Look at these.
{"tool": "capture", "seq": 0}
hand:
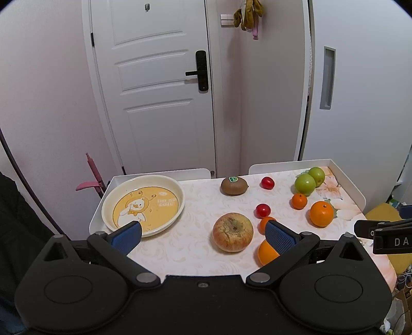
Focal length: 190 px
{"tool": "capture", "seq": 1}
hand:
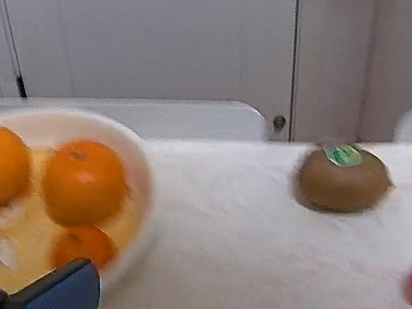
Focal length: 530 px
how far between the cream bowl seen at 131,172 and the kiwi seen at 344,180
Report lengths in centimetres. 14.1 centimetres.
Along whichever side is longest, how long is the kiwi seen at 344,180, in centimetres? 6.4 centimetres.
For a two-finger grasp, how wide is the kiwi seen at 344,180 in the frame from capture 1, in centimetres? 4.5 centimetres.
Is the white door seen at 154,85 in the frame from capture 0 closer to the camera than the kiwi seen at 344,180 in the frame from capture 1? Nope.
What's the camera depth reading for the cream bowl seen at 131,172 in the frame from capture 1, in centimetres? 34.9 centimetres.
